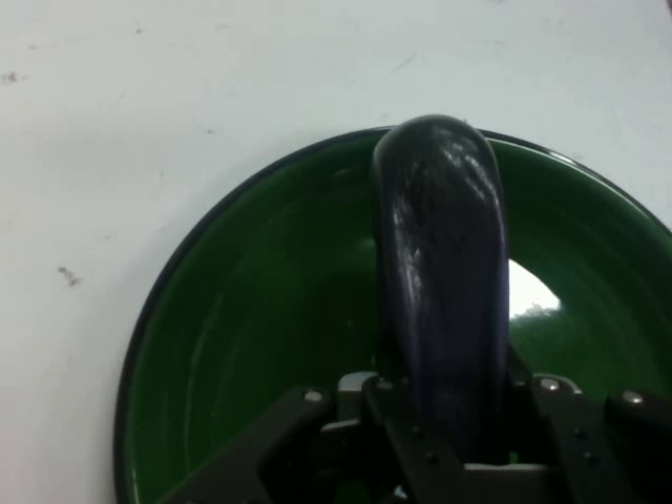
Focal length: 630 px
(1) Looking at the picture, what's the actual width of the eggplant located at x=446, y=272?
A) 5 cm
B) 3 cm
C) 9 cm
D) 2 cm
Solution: B
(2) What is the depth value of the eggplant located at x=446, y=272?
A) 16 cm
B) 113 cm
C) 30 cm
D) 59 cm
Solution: A
